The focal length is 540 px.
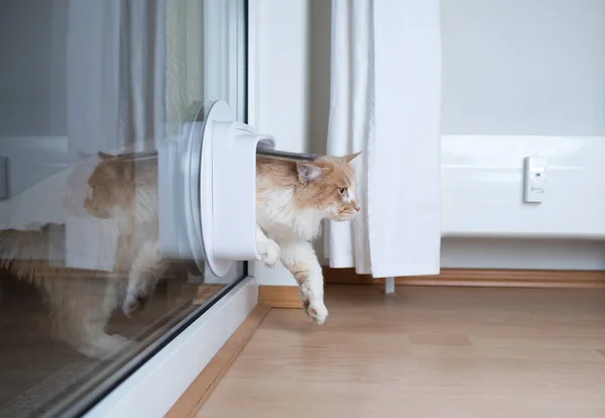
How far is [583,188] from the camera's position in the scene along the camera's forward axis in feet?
6.07

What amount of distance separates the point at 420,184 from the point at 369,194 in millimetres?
169

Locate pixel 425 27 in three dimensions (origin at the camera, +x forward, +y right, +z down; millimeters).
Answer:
(1619, 369, -545)

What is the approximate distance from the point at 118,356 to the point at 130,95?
343 millimetres

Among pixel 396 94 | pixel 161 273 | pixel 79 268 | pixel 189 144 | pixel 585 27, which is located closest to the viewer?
pixel 79 268

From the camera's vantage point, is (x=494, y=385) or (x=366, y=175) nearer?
(x=494, y=385)

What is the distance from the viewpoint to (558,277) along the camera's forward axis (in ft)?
7.20

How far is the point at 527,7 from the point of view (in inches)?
86.7

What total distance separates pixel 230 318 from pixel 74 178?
2.47ft

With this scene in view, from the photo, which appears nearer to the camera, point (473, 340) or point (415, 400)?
point (415, 400)

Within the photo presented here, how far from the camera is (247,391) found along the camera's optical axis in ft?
3.09

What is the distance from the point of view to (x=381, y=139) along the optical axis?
5.24 ft

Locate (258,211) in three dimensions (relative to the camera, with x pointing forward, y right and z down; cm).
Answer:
(115, -9, 1)

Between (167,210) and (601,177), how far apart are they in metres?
1.56

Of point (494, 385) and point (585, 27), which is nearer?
point (494, 385)

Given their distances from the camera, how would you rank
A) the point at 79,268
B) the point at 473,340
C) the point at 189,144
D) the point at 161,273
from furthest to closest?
the point at 473,340
the point at 189,144
the point at 161,273
the point at 79,268

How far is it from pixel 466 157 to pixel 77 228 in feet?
5.06

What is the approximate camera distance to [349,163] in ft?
4.79

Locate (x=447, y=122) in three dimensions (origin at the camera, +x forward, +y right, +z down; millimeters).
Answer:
(2225, 598, -356)

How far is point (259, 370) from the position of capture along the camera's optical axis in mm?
1057

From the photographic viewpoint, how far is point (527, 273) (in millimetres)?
2201

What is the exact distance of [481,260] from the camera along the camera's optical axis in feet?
7.37

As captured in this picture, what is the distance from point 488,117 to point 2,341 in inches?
83.0
